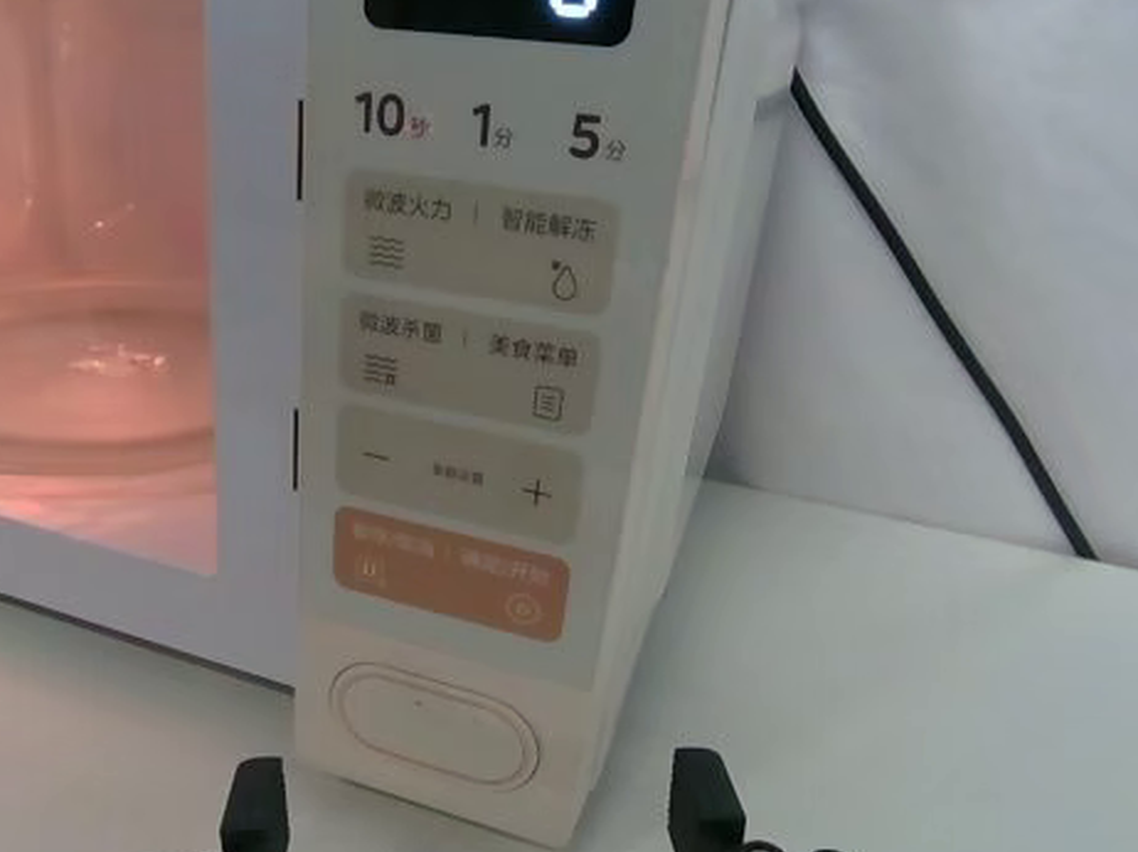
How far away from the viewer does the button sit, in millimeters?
252
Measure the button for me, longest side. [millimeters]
57
